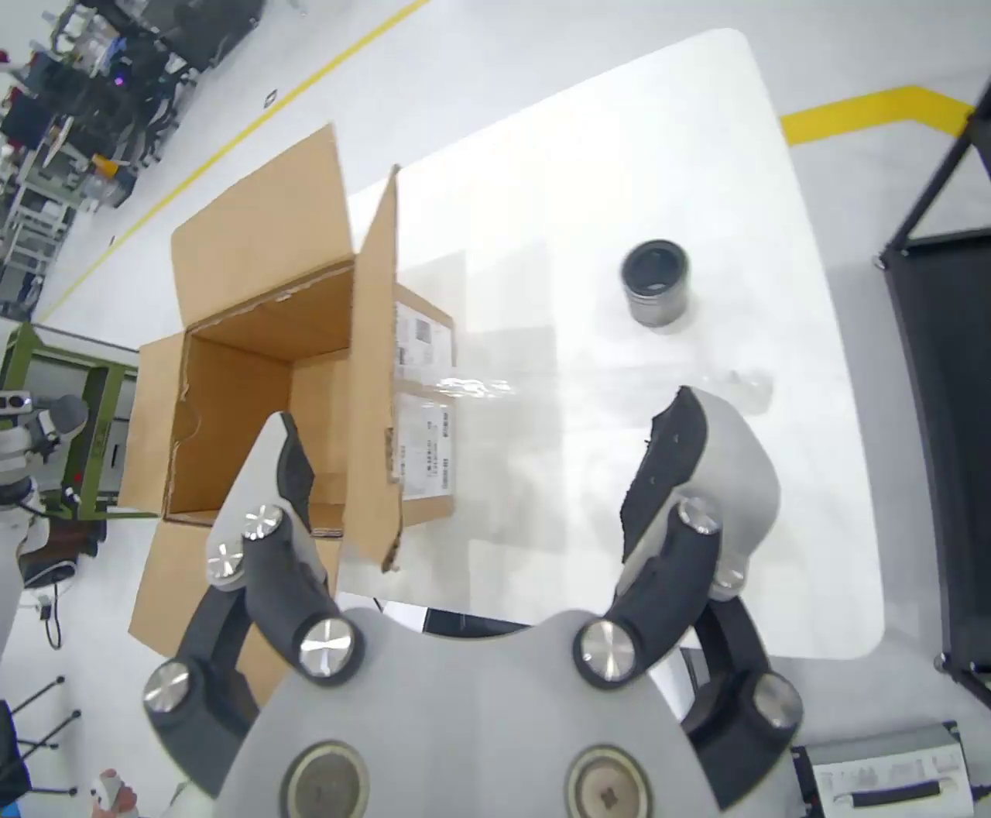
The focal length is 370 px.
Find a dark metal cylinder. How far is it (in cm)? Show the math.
Location: (655, 268)
Edge pixels: (623, 283), (687, 283)
Size in pixels = 687 − 623 = 64 px
Physical size ≈ 4.7 cm
Depth = focal length × physical size / size in pixels = 370 × 4.7 / 64 = 27.2 cm
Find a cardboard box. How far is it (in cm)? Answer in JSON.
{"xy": [290, 319], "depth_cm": 42.3}
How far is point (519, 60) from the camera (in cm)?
135.1
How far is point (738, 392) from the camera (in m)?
0.29
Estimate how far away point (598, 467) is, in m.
0.35
